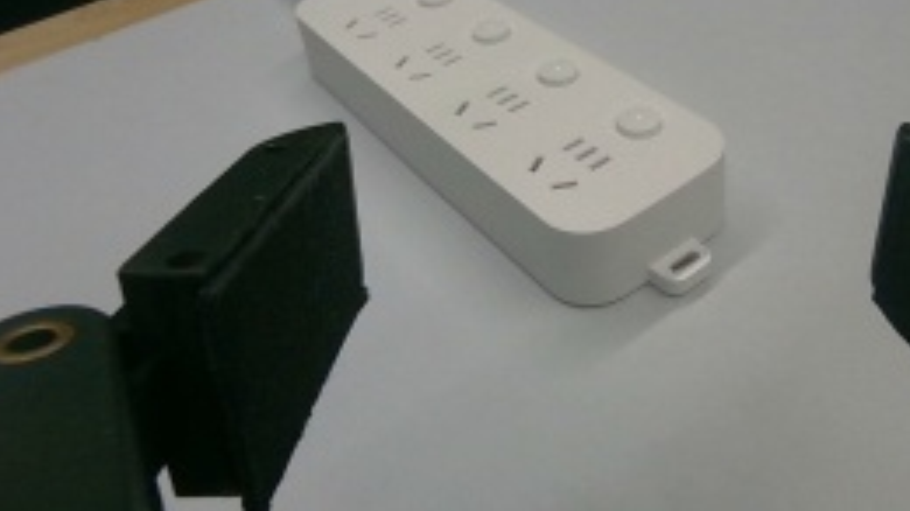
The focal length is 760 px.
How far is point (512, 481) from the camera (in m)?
0.192
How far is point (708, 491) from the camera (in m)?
0.186
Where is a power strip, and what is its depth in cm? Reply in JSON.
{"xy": [512, 106], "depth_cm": 26.4}
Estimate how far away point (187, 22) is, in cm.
39.8
